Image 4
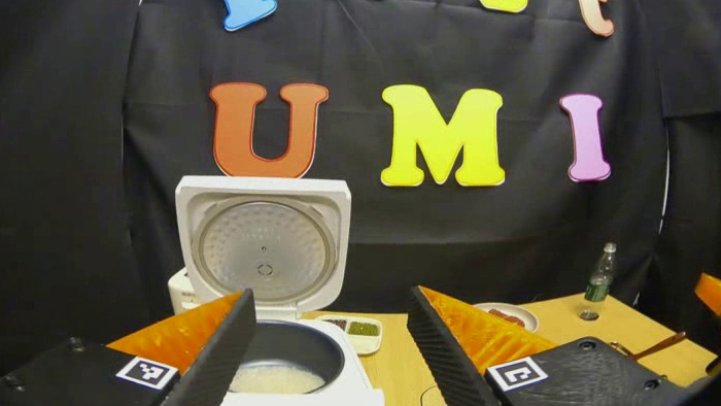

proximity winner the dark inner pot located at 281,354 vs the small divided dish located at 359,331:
The dark inner pot.
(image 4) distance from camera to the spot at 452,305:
5.2 inches.
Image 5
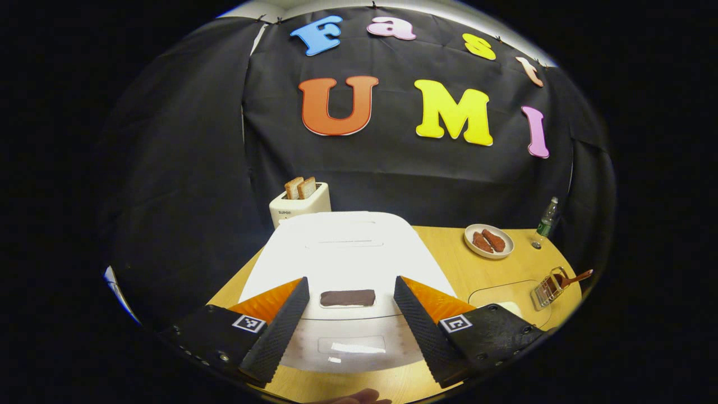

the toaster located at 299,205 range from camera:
16.5 inches.
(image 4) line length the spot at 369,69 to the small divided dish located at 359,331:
29.2 inches.
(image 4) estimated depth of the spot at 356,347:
24.8 inches.
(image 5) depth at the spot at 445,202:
27.3 inches.
